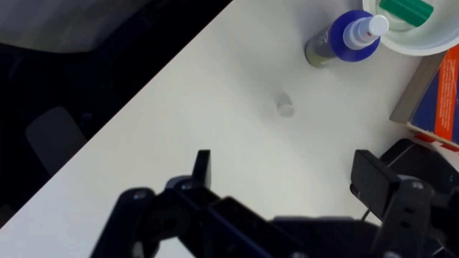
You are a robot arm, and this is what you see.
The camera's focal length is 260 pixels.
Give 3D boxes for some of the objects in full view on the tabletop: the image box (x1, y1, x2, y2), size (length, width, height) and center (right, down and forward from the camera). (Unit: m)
blue spray bottle: [305, 10, 389, 68], [0.049, 0.042, 0.191], [0.127, -0.101, 0.314] m

